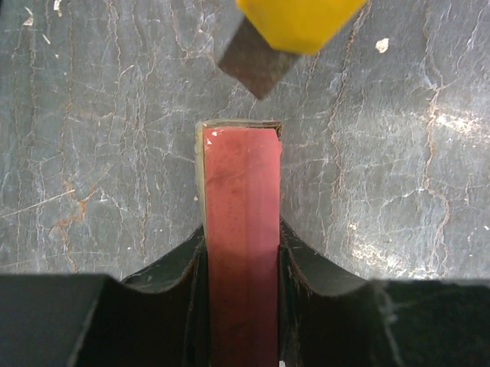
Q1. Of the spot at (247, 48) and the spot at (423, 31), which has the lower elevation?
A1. The spot at (423, 31) is lower.

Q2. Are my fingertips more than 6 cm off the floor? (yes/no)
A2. no

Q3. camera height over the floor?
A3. It's 17.5 cm up.

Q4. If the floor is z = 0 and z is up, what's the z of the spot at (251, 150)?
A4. Its height is 8.3 cm.

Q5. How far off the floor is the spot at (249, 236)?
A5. Its height is 8.3 cm.

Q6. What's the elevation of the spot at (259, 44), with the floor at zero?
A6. Its height is 10.2 cm.

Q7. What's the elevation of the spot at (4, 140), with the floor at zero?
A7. It's 0.0 cm up.

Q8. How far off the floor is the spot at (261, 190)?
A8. It's 8.2 cm up.

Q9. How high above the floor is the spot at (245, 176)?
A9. Its height is 8.4 cm.

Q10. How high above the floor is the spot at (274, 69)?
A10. Its height is 9.2 cm.

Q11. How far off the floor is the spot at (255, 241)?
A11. It's 8.3 cm up.

